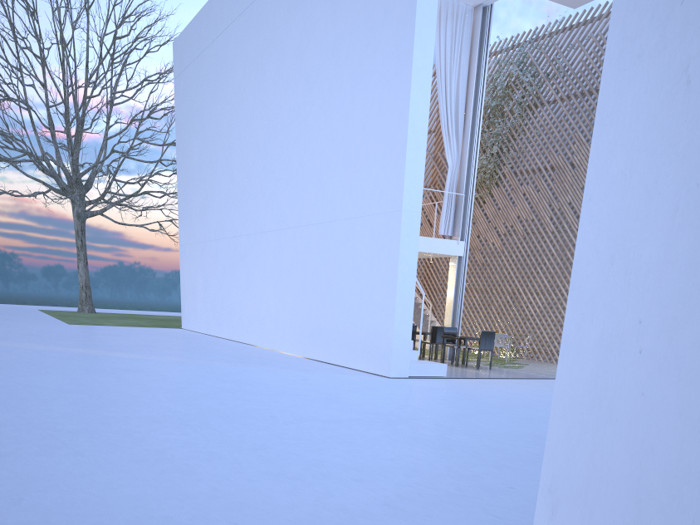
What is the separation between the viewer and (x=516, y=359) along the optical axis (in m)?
10.0

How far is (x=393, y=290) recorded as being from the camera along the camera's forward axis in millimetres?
6485

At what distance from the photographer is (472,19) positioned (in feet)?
30.2

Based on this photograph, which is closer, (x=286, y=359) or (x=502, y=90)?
(x=286, y=359)

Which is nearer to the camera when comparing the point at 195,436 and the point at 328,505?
the point at 328,505

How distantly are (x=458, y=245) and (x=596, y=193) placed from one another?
729 centimetres

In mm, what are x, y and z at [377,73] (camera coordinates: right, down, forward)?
(242, -1482, 7041)

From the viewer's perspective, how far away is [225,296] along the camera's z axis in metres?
10.8

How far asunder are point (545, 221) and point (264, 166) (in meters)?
3.81

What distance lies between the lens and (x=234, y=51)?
10.6 meters

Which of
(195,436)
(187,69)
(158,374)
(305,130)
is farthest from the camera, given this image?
(187,69)

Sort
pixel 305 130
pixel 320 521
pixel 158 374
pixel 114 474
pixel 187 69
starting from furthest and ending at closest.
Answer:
pixel 187 69 → pixel 305 130 → pixel 158 374 → pixel 114 474 → pixel 320 521

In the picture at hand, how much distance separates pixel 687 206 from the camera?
153cm

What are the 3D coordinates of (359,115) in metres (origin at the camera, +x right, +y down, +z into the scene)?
(0.09, -1.21, 7.30)

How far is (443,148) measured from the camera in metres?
12.4

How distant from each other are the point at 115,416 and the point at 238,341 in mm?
6830

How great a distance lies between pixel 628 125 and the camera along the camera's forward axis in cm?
171

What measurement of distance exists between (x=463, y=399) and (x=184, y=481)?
10.3 ft

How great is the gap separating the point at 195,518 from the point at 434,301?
10288 millimetres

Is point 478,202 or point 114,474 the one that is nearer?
point 114,474

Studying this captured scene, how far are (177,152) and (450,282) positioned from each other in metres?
6.17

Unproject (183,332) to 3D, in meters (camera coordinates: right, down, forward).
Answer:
(-2.77, 1.10, 11.94)

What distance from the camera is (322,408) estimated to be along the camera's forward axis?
4.31 meters
